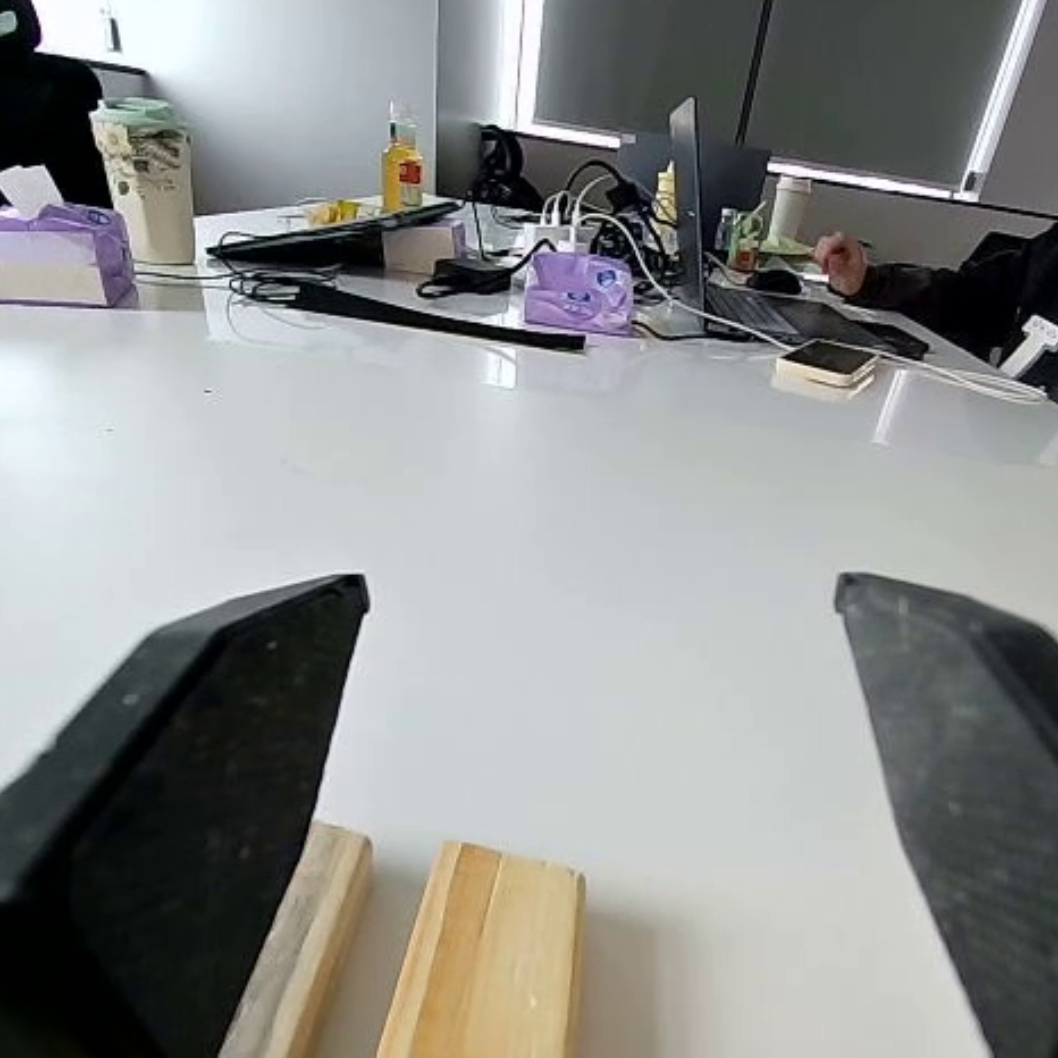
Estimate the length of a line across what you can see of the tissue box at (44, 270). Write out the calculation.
Real size ≈ 6.9 cm
Edge pixels: (44, 210), (44, 303)
Apparent size = 303 - 210 = 93 px
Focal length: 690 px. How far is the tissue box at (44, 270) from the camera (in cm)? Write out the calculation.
Depth = focal length * real size / apparent size = 690 * 6.9 / 93 = 51.2 cm
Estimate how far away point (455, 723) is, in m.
0.22
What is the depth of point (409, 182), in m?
1.03
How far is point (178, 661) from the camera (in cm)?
6.6
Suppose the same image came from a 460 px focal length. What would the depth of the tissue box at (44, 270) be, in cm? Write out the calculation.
Depth = focal length * real size / apparent size = 460 * 6.9 / 93 = 34.1 cm
